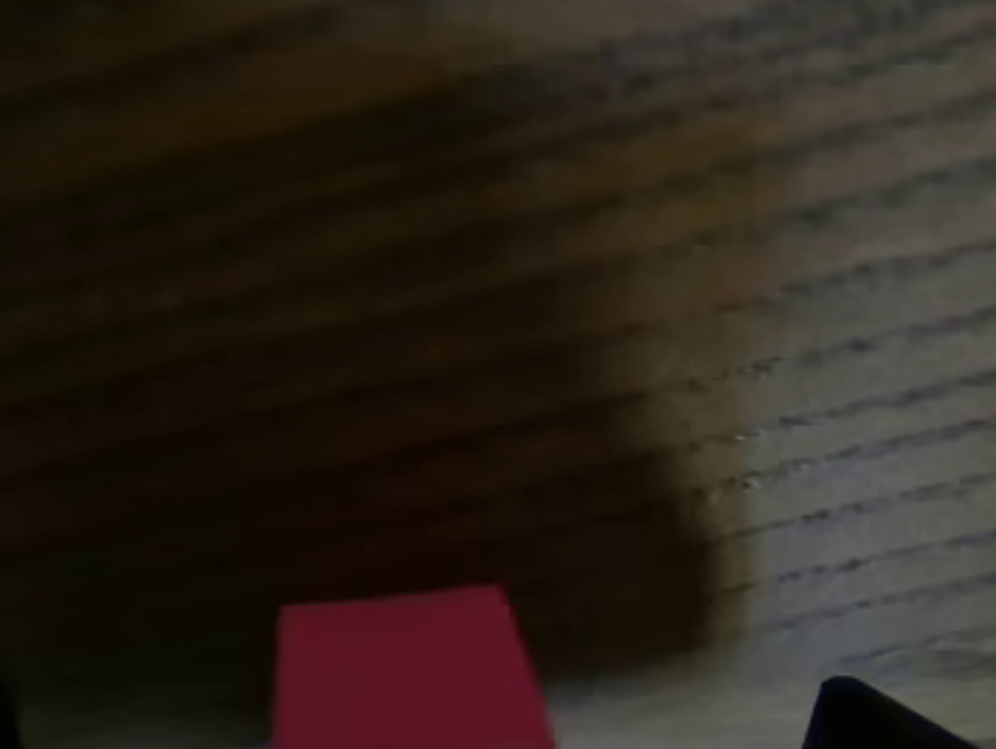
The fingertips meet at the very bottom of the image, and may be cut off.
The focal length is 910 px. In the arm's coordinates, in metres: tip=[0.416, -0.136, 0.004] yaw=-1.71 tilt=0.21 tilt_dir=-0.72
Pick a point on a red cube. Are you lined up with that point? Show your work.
Red cube: pixel (415, 747)
Where the gripper would land: (403, 730)
Error right in the picture ≈ -0.001 m
Error up in the picture ≈ 0.011 m
Picture right, in the arm's axes = (cos(yaw), sin(yaw)) = (cos(-1.71), sin(-1.71)) = (-0.139, -0.990)
Picture up, in the arm's axes = (-sin(yaw), cos(yaw)) = (0.990, -0.139)
Move = error right · picture right + error up · picture up = -0.001 · (-0.139, -0.990) + 0.011 · (0.990, -0.139) = (0.011, -0.001) m
Goal = tip + move = (0.416, -0.136) + (0.011, -0.001) = (0.427, -0.137) m
Distance to move = √(0.011² + (-0.001)²) = 0.011 m
Lined up (within 0.02 m)? 0.011 < 0.02, so yes
